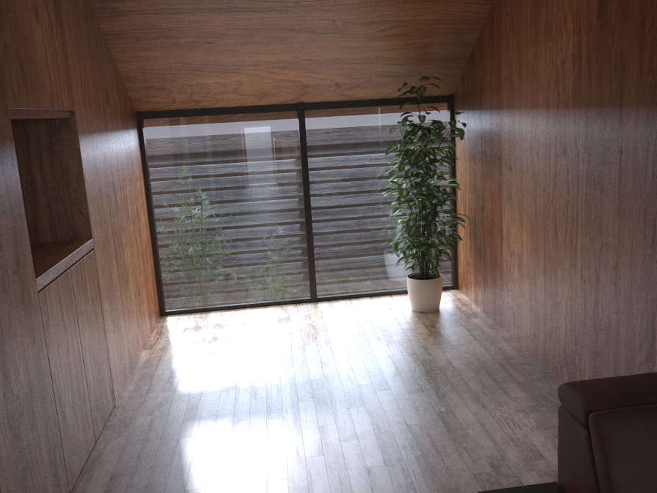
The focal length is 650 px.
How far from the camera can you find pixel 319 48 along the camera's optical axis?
4.27 m

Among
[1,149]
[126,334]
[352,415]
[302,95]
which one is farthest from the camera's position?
[302,95]

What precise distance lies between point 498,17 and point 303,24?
1.20m

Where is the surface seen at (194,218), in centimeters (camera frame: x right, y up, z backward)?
(-102, 21, -498)

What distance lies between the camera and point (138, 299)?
4321mm

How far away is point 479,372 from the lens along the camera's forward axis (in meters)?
3.61

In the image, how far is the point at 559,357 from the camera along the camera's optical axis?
3.43m

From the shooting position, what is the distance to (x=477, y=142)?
4479mm

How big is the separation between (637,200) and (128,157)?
3.18 m

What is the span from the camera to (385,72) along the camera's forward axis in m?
4.60

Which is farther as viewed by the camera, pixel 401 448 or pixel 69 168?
pixel 69 168

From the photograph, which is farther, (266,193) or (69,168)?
(266,193)

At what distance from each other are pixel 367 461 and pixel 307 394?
77cm

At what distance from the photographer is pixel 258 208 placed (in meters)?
5.01

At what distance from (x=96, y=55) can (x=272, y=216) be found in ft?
5.88

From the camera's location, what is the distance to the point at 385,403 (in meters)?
3.32

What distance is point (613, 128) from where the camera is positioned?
2.71 m

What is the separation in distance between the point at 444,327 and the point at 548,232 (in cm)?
120

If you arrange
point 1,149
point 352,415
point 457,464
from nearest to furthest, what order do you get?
point 1,149, point 457,464, point 352,415

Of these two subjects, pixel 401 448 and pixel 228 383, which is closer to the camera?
pixel 401 448

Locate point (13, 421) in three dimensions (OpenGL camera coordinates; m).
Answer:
(-1.06, -0.58, -2.21)

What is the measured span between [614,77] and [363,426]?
6.31 feet

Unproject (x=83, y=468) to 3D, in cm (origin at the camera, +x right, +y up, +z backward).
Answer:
(-108, -98, -290)
